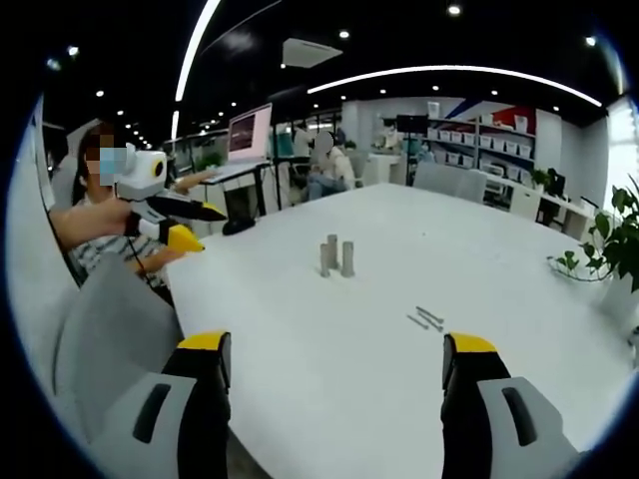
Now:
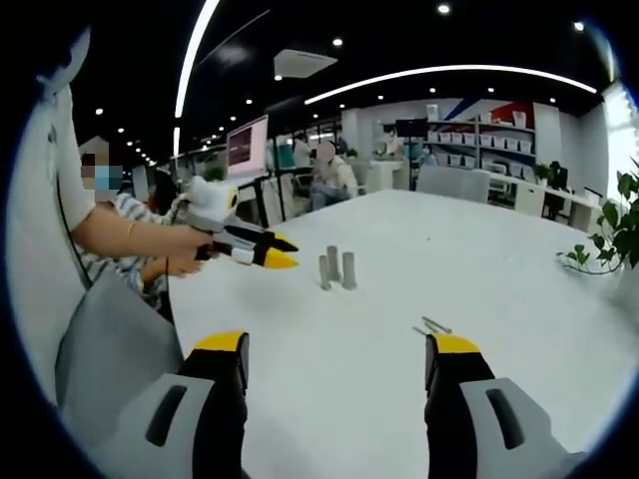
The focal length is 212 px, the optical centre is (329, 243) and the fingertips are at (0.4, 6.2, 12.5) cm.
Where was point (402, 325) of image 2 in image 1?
[398, 315]
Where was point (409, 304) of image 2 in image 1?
[405, 295]
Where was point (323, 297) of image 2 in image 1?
[322, 285]
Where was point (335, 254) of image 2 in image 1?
[336, 243]
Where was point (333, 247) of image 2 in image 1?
[334, 236]
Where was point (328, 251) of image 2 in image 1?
[329, 240]
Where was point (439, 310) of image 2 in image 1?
[434, 302]
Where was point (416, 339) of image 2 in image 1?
[410, 328]
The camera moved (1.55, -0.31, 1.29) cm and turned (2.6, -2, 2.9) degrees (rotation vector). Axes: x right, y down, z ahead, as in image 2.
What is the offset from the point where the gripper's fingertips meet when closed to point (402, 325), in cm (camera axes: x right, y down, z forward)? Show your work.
Same point in image 1: (398, 315)
Lens distortion: small
With the camera's turn undone = (398, 315) rotated by (-2.6, 2, -2.9) degrees = (411, 323)
Shift in x = 411 - 402 = 9 px, too small to triangulate
Depth ≈ 27.1 cm
Right of the camera ≈ 10.3 cm
Down from the camera ≈ 11.7 cm
Offset = (right, down, depth) - fingertips = (10.3, 11.7, 27.1) - (0.4, 6.2, 12.5) = (9.9, 5.5, 14.6) cm
Between the fingers? no
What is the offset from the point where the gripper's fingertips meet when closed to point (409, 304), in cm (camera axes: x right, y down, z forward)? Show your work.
Same point in image 1: (405, 295)
Lens distortion: small
With the camera's turn undone = (405, 295) rotated by (-2.6, 2, -2.9) degrees = (417, 302)
Shift in x = 417 - 409 = 8 px, too small to triangulate
Depth ≈ 30.9 cm
Right of the camera ≈ 12.6 cm
Down from the camera ≈ 9.7 cm
Offset = (right, down, depth) - fingertips = (12.6, 9.7, 30.9) - (0.4, 6.2, 12.5) = (12.2, 3.5, 18.4) cm
Between the fingers? no
